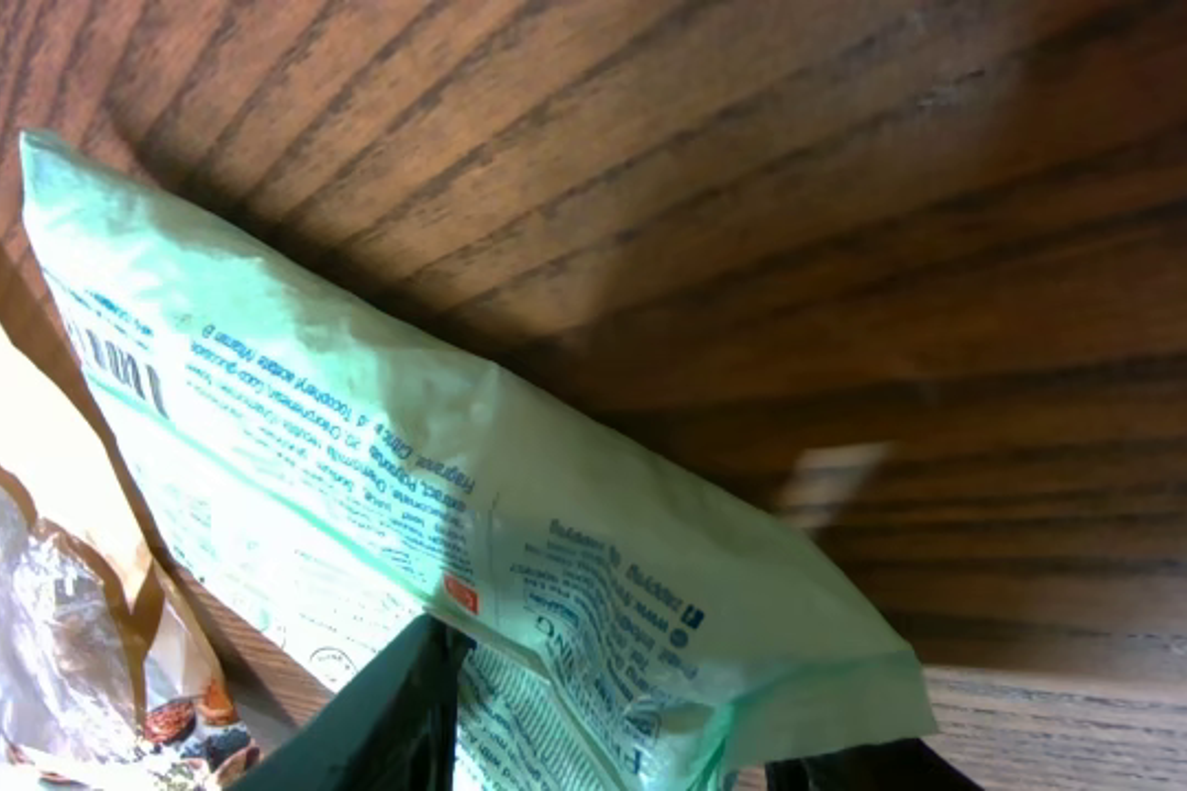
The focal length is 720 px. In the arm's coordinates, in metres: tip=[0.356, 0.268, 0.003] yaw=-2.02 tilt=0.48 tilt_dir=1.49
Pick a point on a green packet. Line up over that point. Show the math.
Green packet: at (376, 486)
Where the gripper would land: (658, 597)
Gap right in the image: about -0.028 m
Gap up in the image: about 0.025 m
Image right, in the arm's axes = (cos(yaw), sin(yaw)) = (cos(-2.02), sin(-2.02)) = (-0.434, -0.901)
Image up, in the arm's axes = (-sin(yaw), cos(yaw)) = (0.901, -0.434)
Move = gap right * image right + gap up * image up = -0.028 * (-0.434, -0.901) + 0.025 * (0.901, -0.434) = (0.035, 0.014) m
Goal = tip + move = (0.356, 0.268) + (0.035, 0.014) = (0.391, 0.282) m
Distance to move = sqrt(0.035^2 + 0.014^2) = 0.038 m
Lined up before the move (within 0.02 m)? 0.038 >= 0.02, so no
